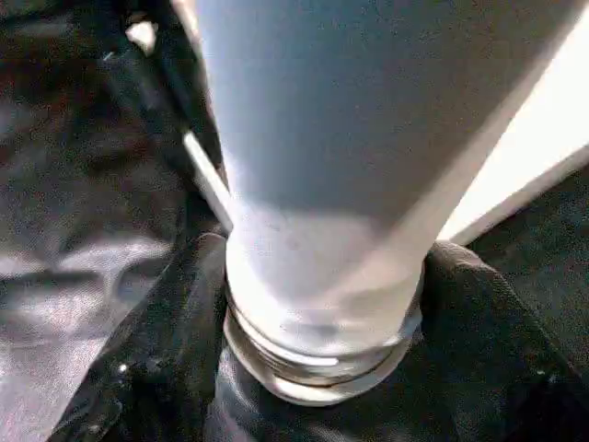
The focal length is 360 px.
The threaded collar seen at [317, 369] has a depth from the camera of 9 cm.
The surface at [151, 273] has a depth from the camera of 13 cm.
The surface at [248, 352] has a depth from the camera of 10 cm.
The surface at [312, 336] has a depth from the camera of 9 cm.
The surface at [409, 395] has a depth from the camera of 12 cm.
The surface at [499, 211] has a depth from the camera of 15 cm.
